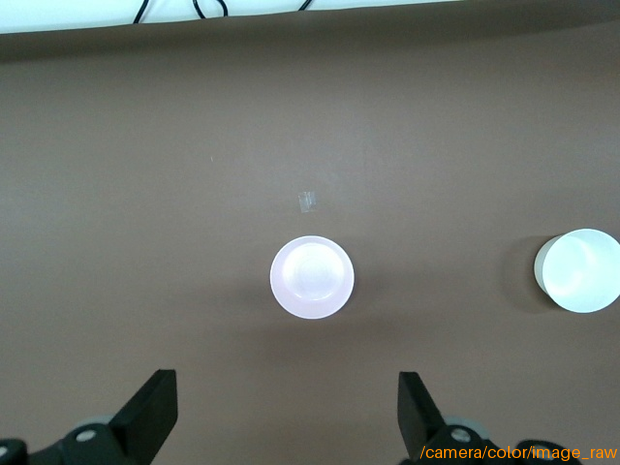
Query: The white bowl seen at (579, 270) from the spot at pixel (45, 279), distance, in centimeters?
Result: 82.4 centimeters
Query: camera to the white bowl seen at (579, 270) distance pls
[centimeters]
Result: 55.7 centimeters
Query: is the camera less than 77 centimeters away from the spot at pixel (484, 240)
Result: yes
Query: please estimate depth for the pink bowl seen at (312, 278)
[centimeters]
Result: 57.5 centimeters
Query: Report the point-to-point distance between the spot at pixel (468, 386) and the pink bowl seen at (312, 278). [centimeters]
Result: 29.5 centimeters
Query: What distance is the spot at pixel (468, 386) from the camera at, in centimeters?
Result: 57.9 centimeters
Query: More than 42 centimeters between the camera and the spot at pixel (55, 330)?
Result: yes
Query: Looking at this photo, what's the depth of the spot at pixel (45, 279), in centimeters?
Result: 58.9 centimeters
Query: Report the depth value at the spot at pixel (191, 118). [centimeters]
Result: 56.5 centimeters
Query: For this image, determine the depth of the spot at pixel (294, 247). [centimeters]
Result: 56.9 centimeters
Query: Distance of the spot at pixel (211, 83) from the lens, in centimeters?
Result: 56.1 centimeters
